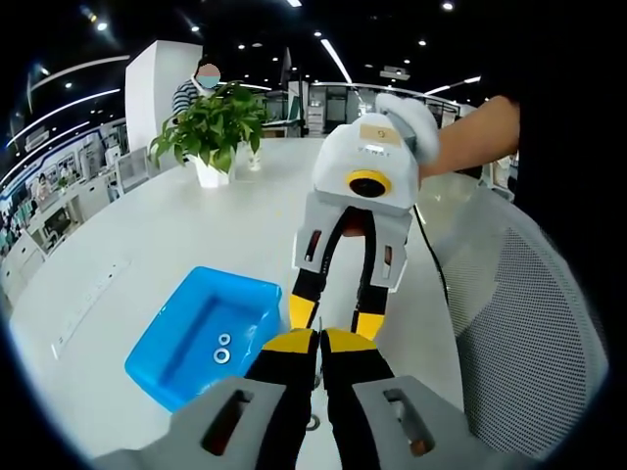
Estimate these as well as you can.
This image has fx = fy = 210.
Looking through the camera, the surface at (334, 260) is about 32.6 centimetres away.
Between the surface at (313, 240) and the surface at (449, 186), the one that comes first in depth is the surface at (313, 240).
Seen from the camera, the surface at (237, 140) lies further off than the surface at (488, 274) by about 31.7 centimetres.
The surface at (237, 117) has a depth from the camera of 48.6 centimetres.
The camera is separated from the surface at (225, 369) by 16.7 centimetres.
